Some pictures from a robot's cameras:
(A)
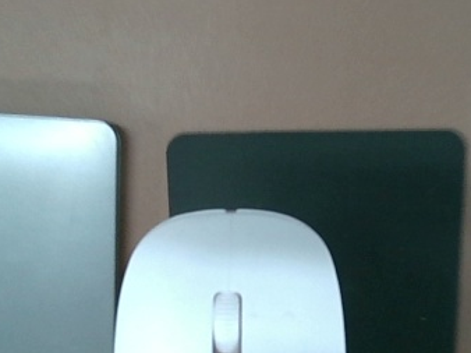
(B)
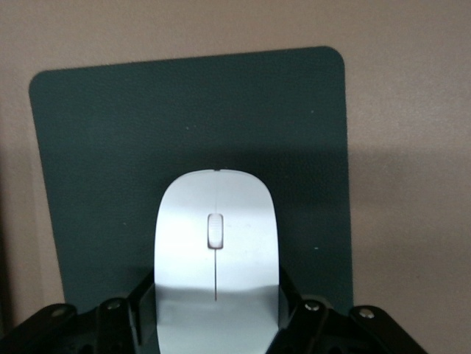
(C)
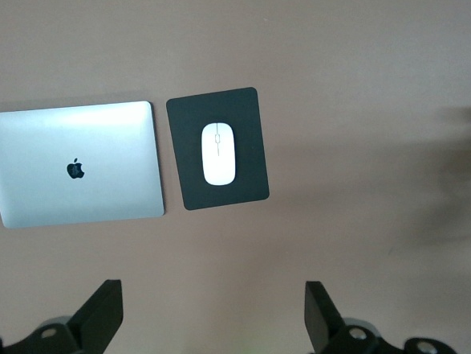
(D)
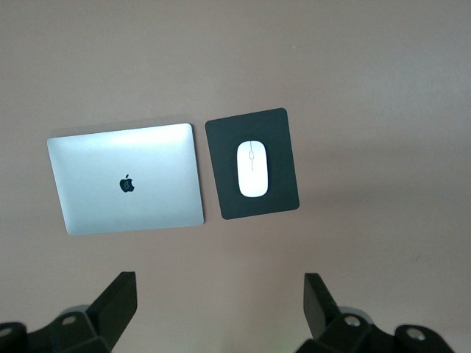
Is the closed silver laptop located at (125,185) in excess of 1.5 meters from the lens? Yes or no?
no

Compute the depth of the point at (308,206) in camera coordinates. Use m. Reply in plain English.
Roughly 0.593 meters from the viewpoint.

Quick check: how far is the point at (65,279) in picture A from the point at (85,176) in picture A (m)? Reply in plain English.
0.059 meters or so.

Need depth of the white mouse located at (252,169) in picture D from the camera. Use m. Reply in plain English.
That's 0.565 meters.

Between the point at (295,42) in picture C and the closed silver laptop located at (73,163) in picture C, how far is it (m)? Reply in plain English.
Close to 0.452 meters.

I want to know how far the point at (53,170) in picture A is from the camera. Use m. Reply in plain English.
0.298 meters.

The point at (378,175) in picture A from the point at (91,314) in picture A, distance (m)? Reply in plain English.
~0.178 meters

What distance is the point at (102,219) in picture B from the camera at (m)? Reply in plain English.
0.153 meters or so.

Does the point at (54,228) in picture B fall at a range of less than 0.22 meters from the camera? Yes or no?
yes

